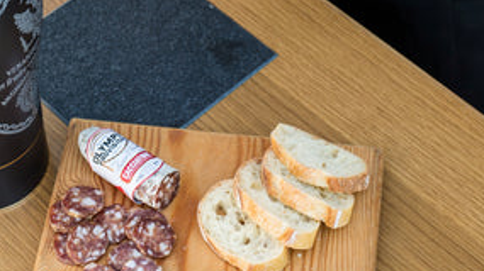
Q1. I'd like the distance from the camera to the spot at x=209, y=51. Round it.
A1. roughly 69 inches

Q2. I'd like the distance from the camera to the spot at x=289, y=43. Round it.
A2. roughly 69 inches

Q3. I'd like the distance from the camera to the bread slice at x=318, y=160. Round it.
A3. roughly 62 inches

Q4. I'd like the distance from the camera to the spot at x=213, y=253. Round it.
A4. roughly 60 inches

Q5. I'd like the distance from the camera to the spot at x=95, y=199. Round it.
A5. roughly 62 inches

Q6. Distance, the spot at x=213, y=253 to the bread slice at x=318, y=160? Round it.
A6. roughly 5 inches

